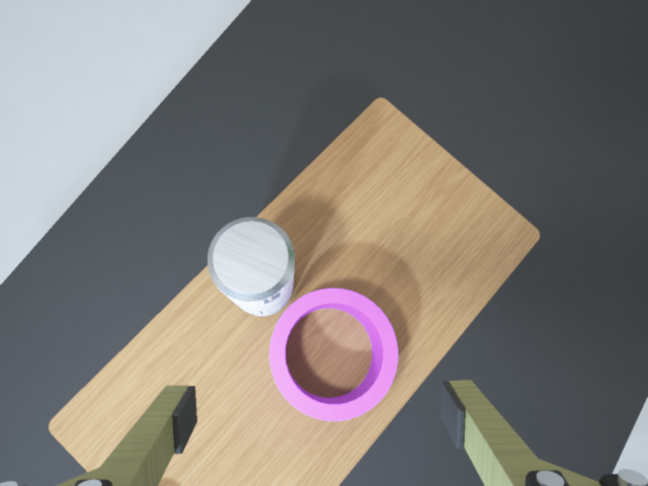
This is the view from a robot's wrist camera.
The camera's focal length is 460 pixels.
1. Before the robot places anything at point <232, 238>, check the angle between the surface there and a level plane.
0°.
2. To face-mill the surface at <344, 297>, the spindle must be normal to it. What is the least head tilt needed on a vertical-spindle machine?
0°.
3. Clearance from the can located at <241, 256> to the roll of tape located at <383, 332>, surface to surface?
0.6 centimetres.
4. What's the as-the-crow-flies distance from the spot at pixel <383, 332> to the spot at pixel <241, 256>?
14.0 centimetres.
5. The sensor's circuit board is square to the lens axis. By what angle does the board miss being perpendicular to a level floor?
76°.
